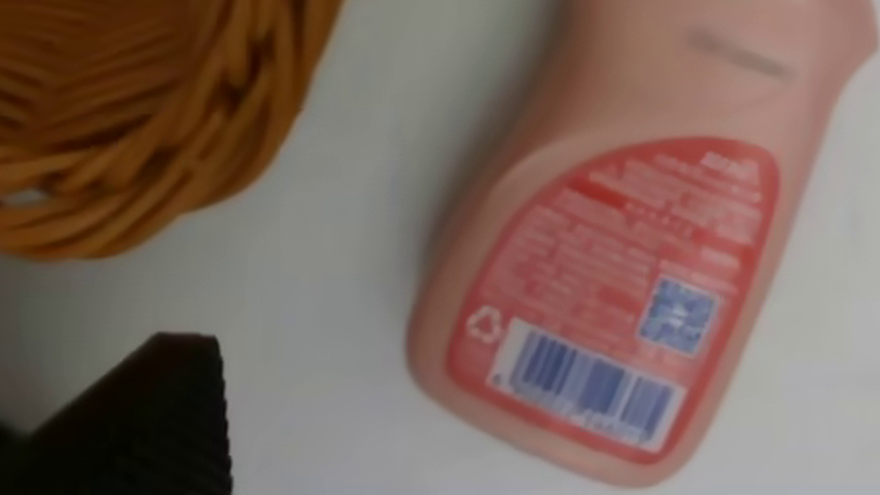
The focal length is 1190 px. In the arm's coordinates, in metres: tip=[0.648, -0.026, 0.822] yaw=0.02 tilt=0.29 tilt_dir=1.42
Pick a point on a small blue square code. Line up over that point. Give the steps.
Small blue square code: at (675, 306)
Where the gripper would land: (545, 238)
Gap right in the image ≈ 0.020 m
Gap up in the image ≈ -0.009 m
Image right, in the arm's axes = (cos(yaw), sin(yaw)) = (cos(0.02), sin(0.02)) = (1.000, 0.020)
Image up, in the arm's axes = (-sin(yaw), cos(yaw)) = (-0.020, 1.000)
Move = gap right × image right + gap up × image up = 0.020 × (1.000, 0.020) + (-0.009) × (-0.020, 1.000) = (0.020, -0.009) m
New position = tip + move = (0.648, -0.026) + (0.020, -0.009) = (0.668, -0.035) m
Length of the move = √(0.020² + (-0.009)²) = 0.022 m
Already lined up (within 0.02 m)? 0.022 ≥ 0.02, so no
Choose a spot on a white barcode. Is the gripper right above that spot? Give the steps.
White barcode: at (590, 379)
Where the gripper would land: (545, 238)
Gap right in the image ≈ 0.007 m
Gap up in the image ≈ -0.021 m
Image right, in the arm's axes = (cos(yaw), sin(yaw)) = (cos(0.02), sin(0.02)) = (1.000, 0.020)
Image up, in the arm's axes = (-sin(yaw), cos(yaw)) = (-0.020, 1.000)
Move = gap right × image right + gap up × image up = 0.007 × (1.000, 0.020) + (-0.021) × (-0.020, 1.000) = (0.007, -0.021) m
New position = tip + move = (0.648, -0.026) + (0.007, -0.021) = (0.655, -0.047) m
Length of the move = √(0.007² + (-0.021)²) = 0.022 m
Lined up (within 0.02 m)? 0.022 ≥ 0.02, so no
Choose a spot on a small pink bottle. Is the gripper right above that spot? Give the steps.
Small pink bottle: at (661, 198)
Where the gripper would land: (545, 238)
Gap right in the image ≈ 0.017 m
Gap up in the image ≈ 0.007 m
Image right, in the arm's axes = (cos(yaw), sin(yaw)) = (cos(0.02), sin(0.02)) = (1.000, 0.020)
Image up, in the arm's axes = (-sin(yaw), cos(yaw)) = (-0.020, 1.000)
Move = gap right × image right + gap up × image up = 0.017 × (1.000, 0.020) + 0.007 × (-0.020, 1.000) = (0.017, 0.007) m
New position = tip + move = (0.648, -0.026) + (0.017, 0.007) = (0.665, -0.019) m
Length of the move = √(0.017² + 0.007²) = 0.018 m
Lined up (within 0.02 m)? 0.018 < 0.02, so yes
